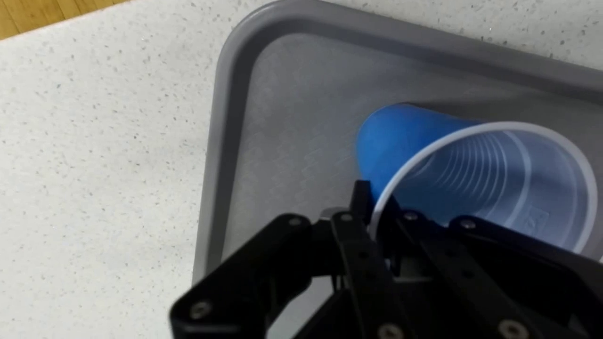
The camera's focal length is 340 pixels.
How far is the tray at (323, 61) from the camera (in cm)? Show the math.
True span ≈ 23.5 cm
Edges: (207, 148), (554, 60)
Apparent span = sqrt((554 - 207)^2 + (148 - 60)^2) = 358 px
Depth = focal length * true span / apparent span = 340 * 23.5 / 358 = 22.3 cm
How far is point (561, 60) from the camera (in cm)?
22.4
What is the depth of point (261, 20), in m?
0.215
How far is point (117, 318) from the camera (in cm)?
35.9
